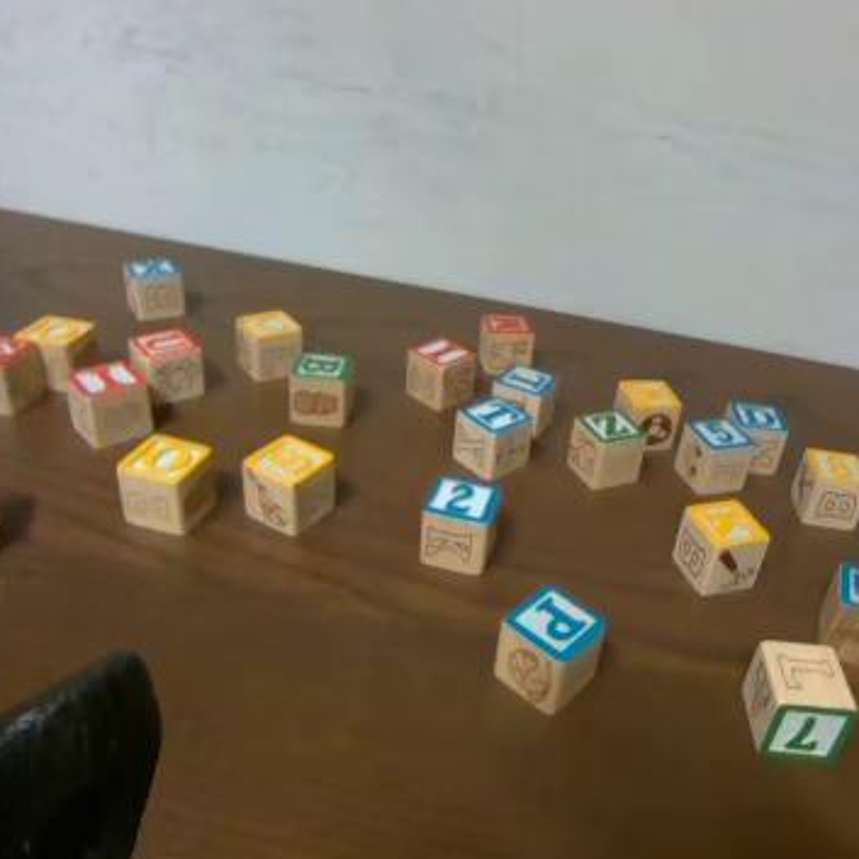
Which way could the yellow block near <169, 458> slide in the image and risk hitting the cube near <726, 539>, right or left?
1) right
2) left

1

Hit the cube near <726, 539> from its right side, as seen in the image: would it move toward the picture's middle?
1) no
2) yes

2

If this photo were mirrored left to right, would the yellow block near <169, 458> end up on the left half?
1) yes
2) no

2

